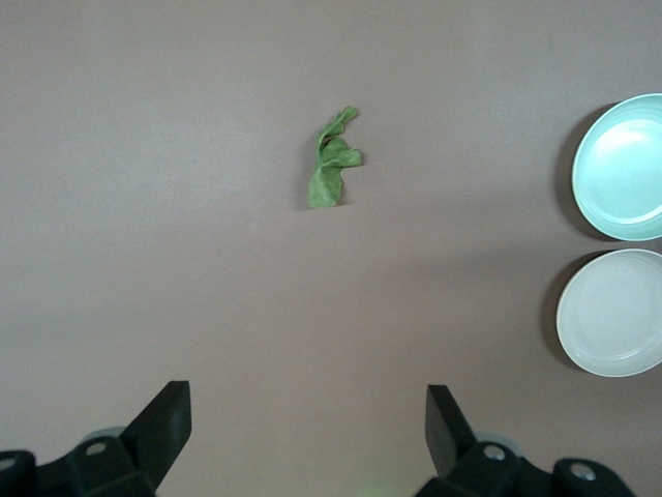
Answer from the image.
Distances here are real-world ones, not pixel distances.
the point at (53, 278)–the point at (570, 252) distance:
77.8 cm
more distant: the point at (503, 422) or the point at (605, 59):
the point at (503, 422)
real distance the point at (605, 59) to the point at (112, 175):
70.7 cm
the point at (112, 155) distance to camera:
56.9 cm
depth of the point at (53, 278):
60.3 cm
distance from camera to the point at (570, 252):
59.1 cm
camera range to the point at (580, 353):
60.7 cm
